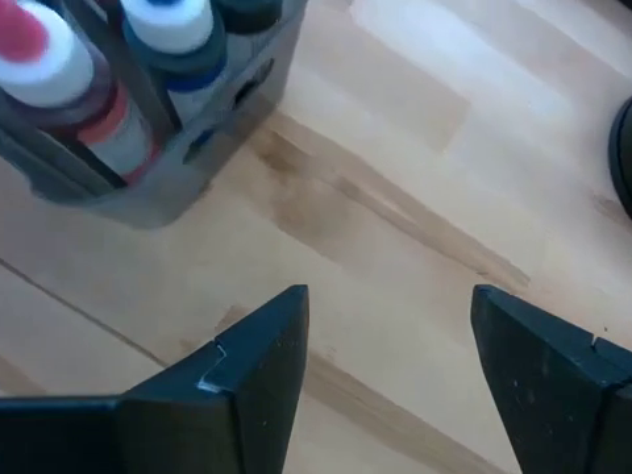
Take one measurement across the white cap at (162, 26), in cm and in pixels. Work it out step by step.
Physical size ≈ 2.7 cm
Opposite edges: (131, 26), (213, 26)
Size in the image = 213 - 131 = 82 px
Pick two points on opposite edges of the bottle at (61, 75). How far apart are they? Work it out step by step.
Physical size ≈ 3.2 cm
Opposite edges: (24, 116), (89, 46)
Size in the image = sqrt((89 - 24)^2 + (116 - 46)^2) = 96 px
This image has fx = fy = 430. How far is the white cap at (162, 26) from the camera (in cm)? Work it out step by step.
Depth = focal length * physical size / size in the image = 430 * 2.7 / 82 = 14.2 cm
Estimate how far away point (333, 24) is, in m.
0.260
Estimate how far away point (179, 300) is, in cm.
21.5
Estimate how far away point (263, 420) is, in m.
0.072
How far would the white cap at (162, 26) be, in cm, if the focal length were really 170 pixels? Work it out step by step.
Depth = focal length * physical size / size in the image = 170 * 2.7 / 82 = 5.6 cm
